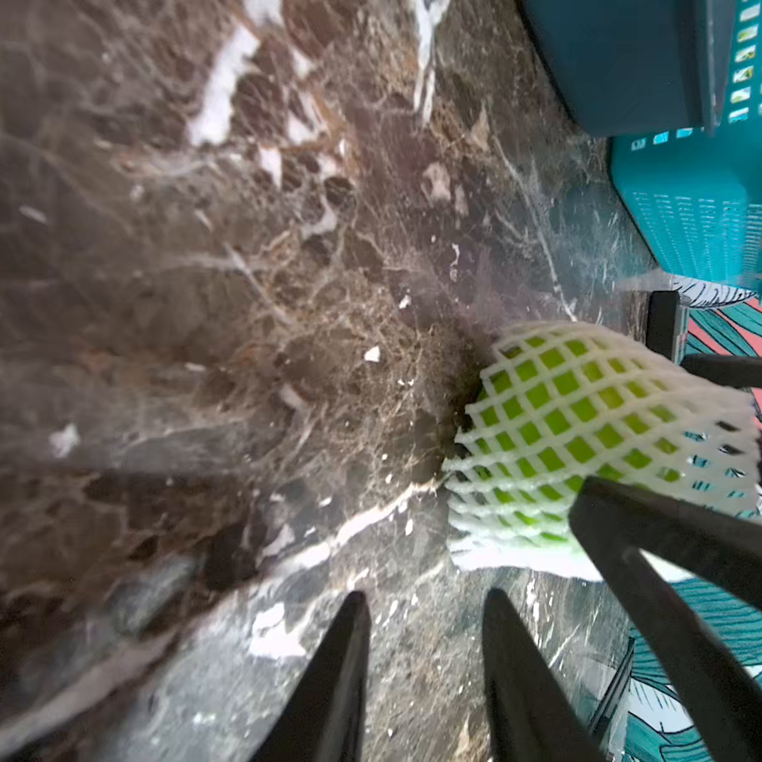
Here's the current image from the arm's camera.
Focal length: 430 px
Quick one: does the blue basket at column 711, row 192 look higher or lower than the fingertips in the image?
higher
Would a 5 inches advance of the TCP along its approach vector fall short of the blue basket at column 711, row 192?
yes
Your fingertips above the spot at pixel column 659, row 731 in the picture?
yes
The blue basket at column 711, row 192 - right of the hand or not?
yes
